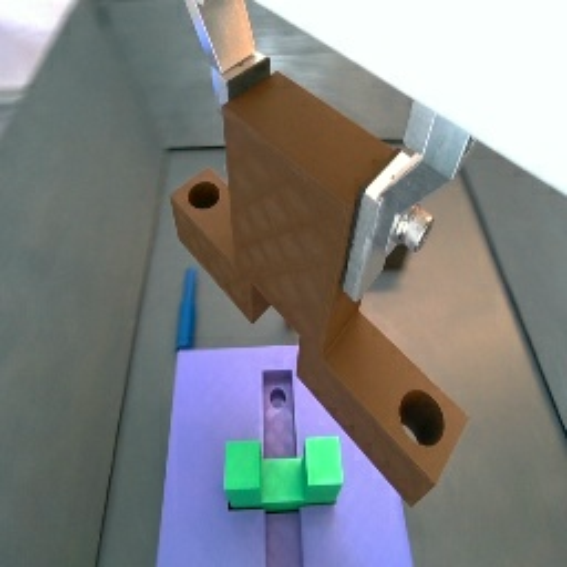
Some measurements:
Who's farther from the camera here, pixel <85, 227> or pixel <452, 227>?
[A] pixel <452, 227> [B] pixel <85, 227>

[A]

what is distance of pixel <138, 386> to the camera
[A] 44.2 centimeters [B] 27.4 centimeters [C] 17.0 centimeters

[A]

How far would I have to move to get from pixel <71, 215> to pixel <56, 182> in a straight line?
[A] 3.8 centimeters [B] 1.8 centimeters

[A]

